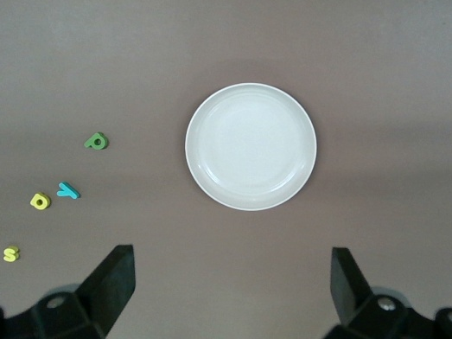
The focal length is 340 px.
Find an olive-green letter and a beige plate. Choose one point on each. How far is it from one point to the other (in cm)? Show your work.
Olive-green letter: pixel (95, 141), depth ≈ 52.9 cm
Beige plate: pixel (250, 146), depth ≈ 52.6 cm
Gap in the image plane ≈ 24.6 cm
Depth gap = 52.9 - 52.6 = 0.3 cm
Straight-line distance = √(gap in the image plane² + depth gap²) = √(24.6² + 0.3²) = 24.6 cm
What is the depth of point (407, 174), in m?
0.533
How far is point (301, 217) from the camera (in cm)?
55.0
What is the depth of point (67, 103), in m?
0.522
